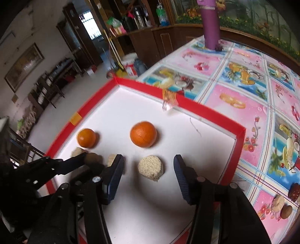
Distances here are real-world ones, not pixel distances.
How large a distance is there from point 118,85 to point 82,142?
14.5 centimetres

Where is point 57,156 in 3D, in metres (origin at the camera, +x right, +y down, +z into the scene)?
(-0.191, 0.063, 0.181)

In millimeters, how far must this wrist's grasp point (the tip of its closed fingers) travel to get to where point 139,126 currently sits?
39

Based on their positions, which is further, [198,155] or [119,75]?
[119,75]

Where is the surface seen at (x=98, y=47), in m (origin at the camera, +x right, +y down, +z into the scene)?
(-1.764, -2.791, 3.061)

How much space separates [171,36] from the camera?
978 millimetres

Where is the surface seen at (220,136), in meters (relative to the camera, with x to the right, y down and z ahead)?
(0.095, 0.013, 0.132)

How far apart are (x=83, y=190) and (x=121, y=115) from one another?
0.468 ft

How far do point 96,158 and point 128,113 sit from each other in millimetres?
91

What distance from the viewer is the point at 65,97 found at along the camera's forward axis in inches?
90.94

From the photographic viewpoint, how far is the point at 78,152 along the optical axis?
0.15 m

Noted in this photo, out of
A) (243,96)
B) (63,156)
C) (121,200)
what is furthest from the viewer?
(63,156)

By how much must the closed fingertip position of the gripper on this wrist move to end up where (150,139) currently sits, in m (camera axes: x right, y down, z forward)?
(0.001, -0.022, 0.001)

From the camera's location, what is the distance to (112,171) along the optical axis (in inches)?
3.41

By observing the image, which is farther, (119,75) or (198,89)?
(119,75)

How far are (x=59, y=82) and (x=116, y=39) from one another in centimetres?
269.0

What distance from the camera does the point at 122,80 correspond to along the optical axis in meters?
0.22

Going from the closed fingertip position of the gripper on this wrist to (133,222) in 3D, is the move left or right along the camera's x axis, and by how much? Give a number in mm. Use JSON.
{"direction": "left", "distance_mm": 18}

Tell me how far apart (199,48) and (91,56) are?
133.10 inches

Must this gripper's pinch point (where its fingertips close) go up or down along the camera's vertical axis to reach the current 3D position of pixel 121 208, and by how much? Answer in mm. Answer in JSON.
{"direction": "down", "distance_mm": 61}

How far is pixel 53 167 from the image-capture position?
0.357ft

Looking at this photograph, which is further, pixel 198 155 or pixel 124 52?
pixel 124 52

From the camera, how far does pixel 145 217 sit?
100mm

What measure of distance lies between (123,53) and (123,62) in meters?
0.24

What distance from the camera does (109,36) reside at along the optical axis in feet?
4.36

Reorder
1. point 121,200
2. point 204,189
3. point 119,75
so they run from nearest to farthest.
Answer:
point 204,189, point 121,200, point 119,75

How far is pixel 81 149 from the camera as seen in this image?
15.3cm
